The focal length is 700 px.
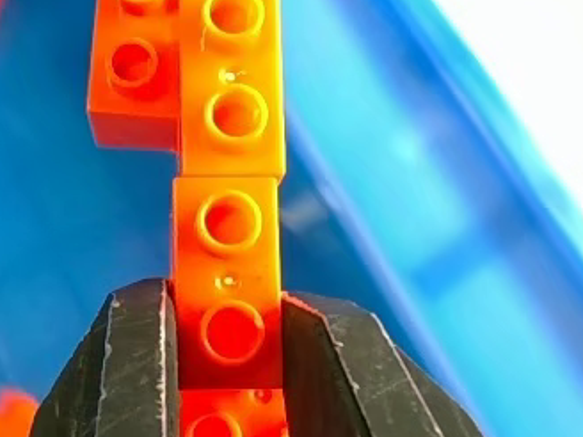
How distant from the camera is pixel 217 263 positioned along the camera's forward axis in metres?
0.107

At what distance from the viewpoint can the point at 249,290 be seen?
10.6 cm

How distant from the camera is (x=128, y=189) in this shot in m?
0.191

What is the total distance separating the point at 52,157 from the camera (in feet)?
0.625

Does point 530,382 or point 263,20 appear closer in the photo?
point 263,20

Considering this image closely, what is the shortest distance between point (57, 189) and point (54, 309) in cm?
3.5

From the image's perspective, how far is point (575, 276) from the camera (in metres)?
0.208

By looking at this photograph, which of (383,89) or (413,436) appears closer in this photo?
(413,436)

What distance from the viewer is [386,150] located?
0.207 m

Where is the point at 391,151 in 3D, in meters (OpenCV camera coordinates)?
(0.027, -0.018, 0.207)

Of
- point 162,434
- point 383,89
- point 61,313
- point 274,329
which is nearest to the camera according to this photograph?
point 162,434

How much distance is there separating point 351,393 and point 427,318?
11.3cm

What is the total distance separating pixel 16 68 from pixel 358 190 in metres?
0.104

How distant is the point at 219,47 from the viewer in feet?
0.382

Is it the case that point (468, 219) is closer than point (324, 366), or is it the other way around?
point (324, 366)

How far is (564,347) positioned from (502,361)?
0.021 metres

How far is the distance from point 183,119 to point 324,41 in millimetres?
110

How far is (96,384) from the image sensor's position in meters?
0.071

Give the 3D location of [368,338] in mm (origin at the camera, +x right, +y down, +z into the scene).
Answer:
(9, 15, 86)

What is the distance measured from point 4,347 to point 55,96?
0.075 metres

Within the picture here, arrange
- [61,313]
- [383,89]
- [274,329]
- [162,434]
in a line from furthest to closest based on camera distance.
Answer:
[383,89] → [61,313] → [274,329] → [162,434]

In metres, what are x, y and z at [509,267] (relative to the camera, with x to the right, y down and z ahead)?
(0.059, 0.014, 0.202)

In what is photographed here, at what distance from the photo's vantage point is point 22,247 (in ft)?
0.582
